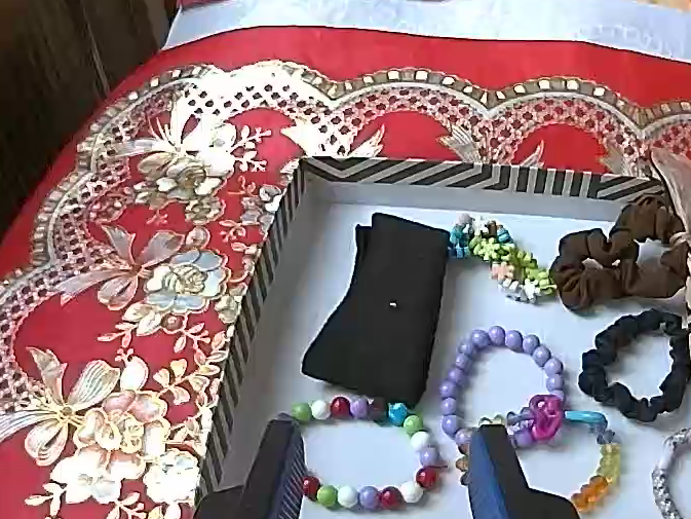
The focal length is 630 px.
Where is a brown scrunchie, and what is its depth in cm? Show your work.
Pixel: (592, 268)
Endpoints: (584, 230), (606, 300)
Apparent size = √((606 - 584)² + (300 - 230)²) = 73 px
True size ≈ 4.1 cm
Distance = focal length · true size / apparent size = 630 · 4.1 / 73 = 35.4 cm
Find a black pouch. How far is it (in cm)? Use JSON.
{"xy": [376, 342], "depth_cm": 29.9}
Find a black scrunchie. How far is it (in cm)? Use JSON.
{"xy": [592, 375], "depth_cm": 30.2}
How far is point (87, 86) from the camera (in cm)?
64.9
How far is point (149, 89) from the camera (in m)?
0.475
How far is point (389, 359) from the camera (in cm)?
29.5
